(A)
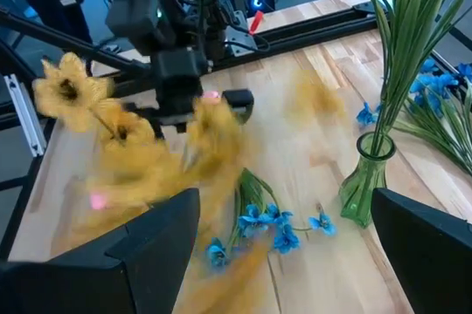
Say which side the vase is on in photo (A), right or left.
Right
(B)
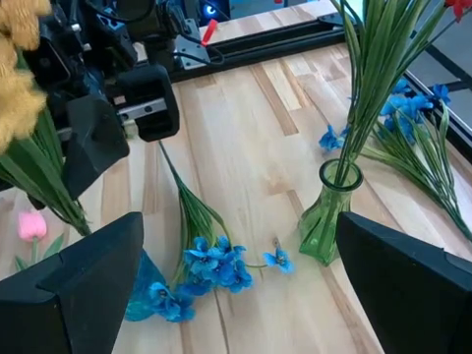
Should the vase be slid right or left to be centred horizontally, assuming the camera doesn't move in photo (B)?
Right
